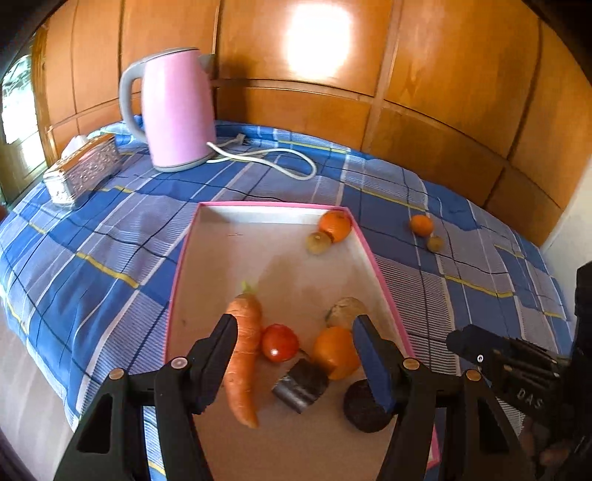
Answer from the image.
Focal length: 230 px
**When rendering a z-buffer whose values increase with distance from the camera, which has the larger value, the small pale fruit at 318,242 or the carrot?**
The small pale fruit.

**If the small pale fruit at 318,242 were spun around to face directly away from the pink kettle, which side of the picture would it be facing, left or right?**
Right.

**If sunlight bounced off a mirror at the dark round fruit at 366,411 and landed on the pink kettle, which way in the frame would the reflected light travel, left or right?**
Left.

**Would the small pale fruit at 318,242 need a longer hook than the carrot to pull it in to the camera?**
Yes.

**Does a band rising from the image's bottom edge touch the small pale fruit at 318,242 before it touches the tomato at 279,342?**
No.

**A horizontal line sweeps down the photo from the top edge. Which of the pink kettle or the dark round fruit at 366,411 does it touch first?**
The pink kettle.

